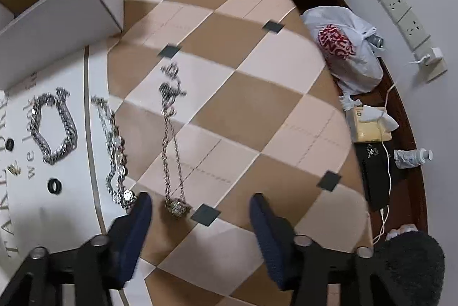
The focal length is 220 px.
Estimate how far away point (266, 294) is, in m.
0.117
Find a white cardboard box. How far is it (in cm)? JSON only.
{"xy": [62, 5], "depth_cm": 11.6}
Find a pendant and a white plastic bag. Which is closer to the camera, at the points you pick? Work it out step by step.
Pendant: at (177, 207), depth ~ 13.7 cm
White plastic bag: at (336, 28), depth ~ 42.9 cm
Compare the depths: 13.7 < 42.9
Closer: pendant
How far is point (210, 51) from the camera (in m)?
0.153
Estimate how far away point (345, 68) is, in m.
0.472
